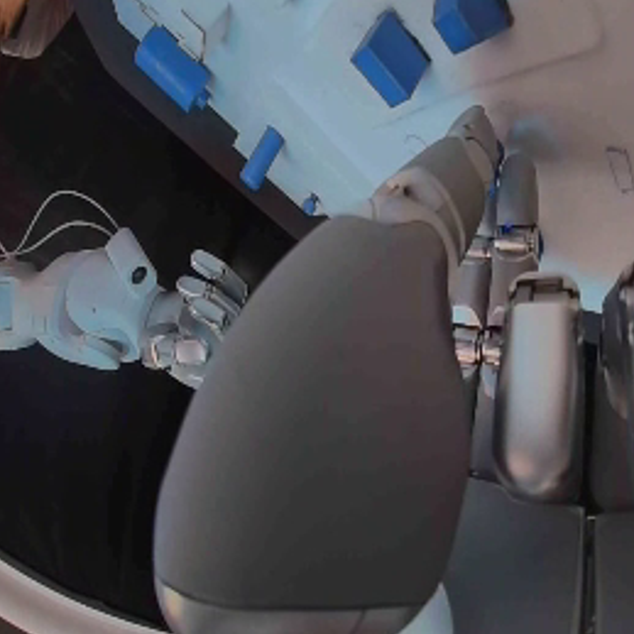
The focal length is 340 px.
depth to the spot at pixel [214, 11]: 148 mm
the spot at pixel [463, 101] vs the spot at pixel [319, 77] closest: the spot at pixel [463, 101]
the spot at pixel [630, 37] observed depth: 45 mm
